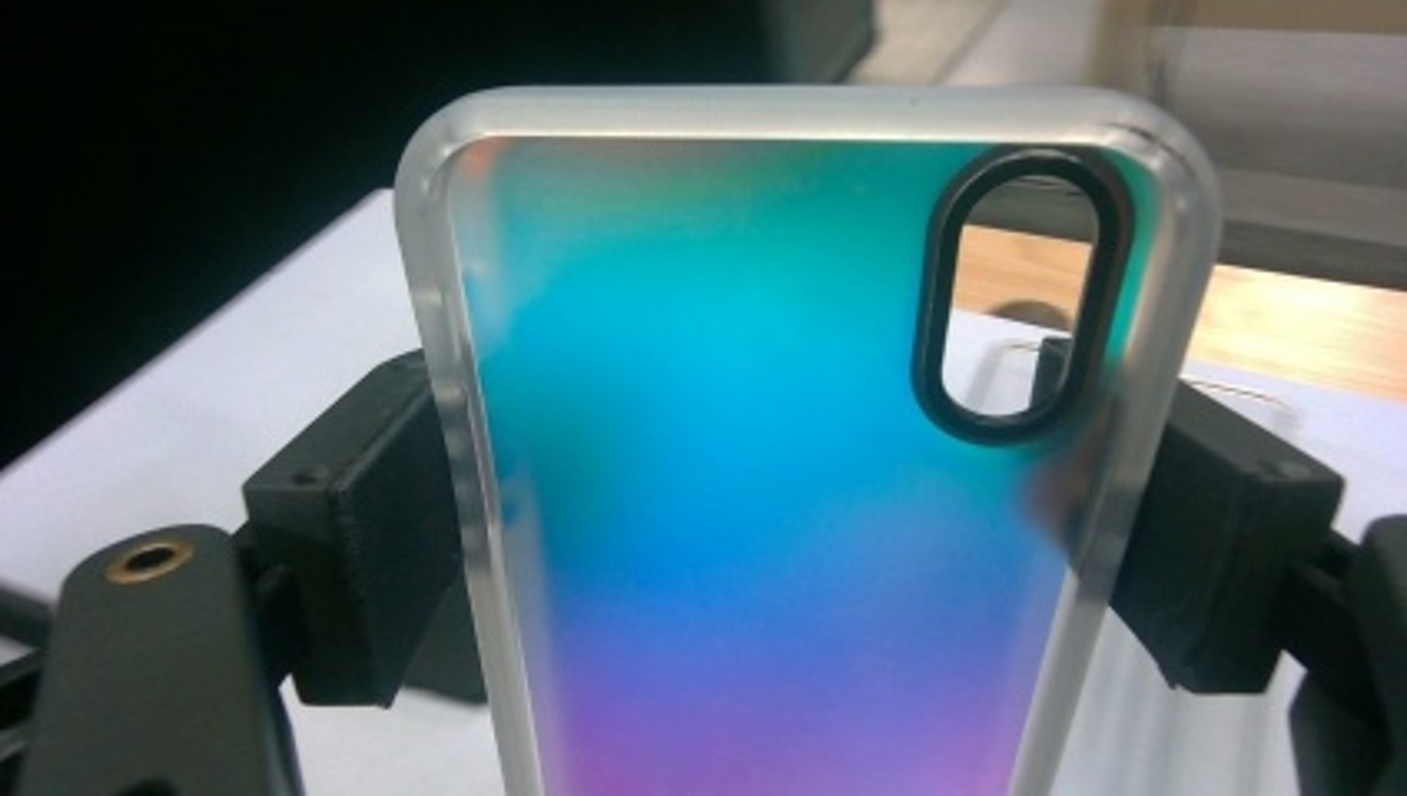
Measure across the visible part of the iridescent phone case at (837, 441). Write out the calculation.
True size ≈ 7.6 cm
Endpoints: (446, 441), (1159, 441)
Size in the image = 1159 − 446 = 713 px
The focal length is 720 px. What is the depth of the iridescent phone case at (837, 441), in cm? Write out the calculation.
Distance from the camera = focal length × true size / size in the image = 720 × 7.6 / 713 = 7.7 cm
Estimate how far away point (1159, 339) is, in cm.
7.0
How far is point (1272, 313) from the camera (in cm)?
38.4
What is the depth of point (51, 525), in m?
0.444
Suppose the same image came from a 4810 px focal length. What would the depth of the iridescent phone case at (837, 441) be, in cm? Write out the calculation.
Distance from the camera = focal length × true size / size in the image = 4810 × 7.6 / 713 = 51.3 cm
